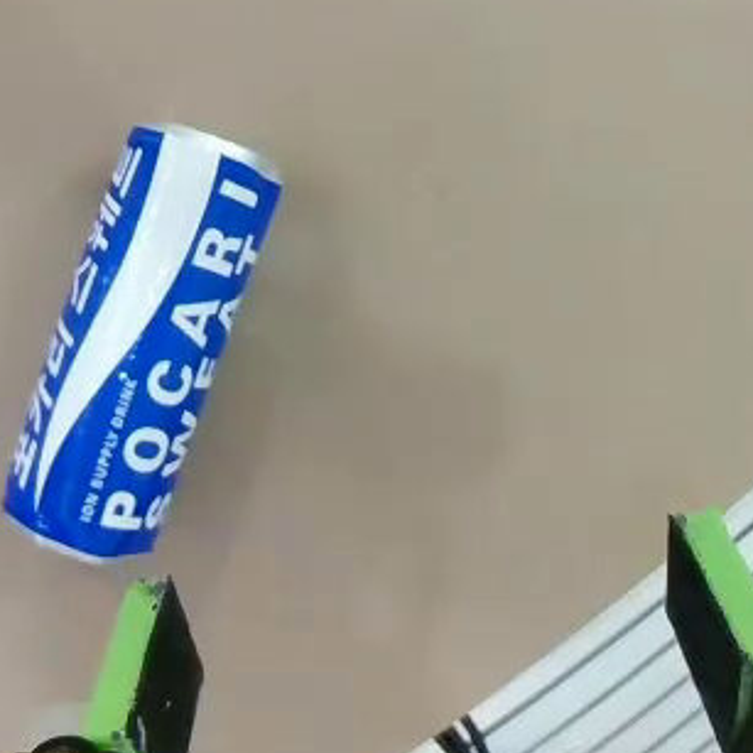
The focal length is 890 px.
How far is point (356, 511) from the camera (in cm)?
32.5
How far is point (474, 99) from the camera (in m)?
0.329
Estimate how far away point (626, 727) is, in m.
0.497
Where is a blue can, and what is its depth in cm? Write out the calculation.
Position in the image: (187, 207)
Endpoints: (61, 316), (214, 370)
Span in the image = sqrt((214 - 61)**2 + (370 - 316)**2) = 162 px
Real span ~ 5.0 cm
Depth = focal length * real span / span in the image = 890 * 5.0 / 162 = 27.5 cm
